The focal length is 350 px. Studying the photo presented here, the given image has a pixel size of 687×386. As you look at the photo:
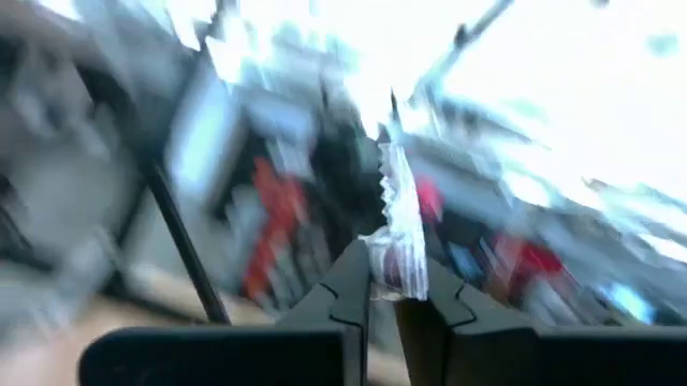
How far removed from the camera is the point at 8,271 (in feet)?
1.816

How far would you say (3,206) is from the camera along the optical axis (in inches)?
26.60

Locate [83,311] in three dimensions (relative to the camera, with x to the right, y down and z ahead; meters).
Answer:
(-0.409, 0.182, 0.534)

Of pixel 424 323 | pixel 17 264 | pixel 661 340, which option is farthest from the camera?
pixel 17 264

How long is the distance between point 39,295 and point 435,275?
67.5 cm

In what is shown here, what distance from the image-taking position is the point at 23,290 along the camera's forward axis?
522 millimetres

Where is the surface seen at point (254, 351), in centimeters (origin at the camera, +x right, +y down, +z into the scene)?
(-0.9, 1.6, 3.5)

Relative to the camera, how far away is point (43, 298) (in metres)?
0.500

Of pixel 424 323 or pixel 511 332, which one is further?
pixel 424 323

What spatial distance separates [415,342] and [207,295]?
1.992 ft

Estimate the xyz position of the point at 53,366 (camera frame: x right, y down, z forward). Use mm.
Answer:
(-349, 205, 410)

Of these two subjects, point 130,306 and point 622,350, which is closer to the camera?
point 622,350

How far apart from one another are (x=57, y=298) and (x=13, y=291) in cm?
7.6

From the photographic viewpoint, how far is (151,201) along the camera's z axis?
0.598m

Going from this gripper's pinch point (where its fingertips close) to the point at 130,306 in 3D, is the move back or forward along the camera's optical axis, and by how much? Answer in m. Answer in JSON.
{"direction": "forward", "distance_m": 0.486}

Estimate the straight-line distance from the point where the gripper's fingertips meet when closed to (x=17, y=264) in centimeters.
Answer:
74.1

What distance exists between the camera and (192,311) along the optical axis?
64.3cm

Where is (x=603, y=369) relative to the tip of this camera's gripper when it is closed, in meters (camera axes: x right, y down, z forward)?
(0.016, -0.001, -0.074)

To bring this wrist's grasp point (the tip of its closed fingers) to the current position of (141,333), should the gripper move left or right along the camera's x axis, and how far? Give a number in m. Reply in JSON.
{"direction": "left", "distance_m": 0.031}

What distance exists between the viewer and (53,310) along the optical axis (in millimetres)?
500

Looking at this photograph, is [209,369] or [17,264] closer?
[209,369]

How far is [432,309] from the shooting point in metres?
0.066

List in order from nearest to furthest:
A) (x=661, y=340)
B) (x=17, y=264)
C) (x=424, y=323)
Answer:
1. (x=661, y=340)
2. (x=424, y=323)
3. (x=17, y=264)

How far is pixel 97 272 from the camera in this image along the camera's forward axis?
1.863 ft
